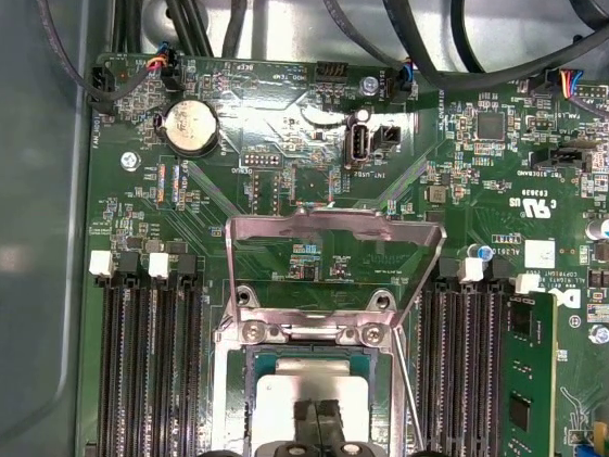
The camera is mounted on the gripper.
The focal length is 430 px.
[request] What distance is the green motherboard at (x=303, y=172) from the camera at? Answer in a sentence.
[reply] Its depth is about 17.5 cm.
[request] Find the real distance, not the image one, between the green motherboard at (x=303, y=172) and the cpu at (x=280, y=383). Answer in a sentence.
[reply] The distance is about 8.3 cm.
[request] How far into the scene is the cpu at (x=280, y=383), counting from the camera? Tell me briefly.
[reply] Maybe 16.0 cm.
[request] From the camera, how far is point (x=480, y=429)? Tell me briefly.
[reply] Somewhere near 17.0 cm.
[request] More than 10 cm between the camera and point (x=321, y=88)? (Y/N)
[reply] Y
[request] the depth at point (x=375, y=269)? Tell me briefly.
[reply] Approximately 17.5 cm.
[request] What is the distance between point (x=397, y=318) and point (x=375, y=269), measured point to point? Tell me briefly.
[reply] 2.5 cm or so.
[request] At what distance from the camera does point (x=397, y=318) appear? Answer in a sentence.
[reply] The camera is 15.6 cm from point (x=397, y=318).
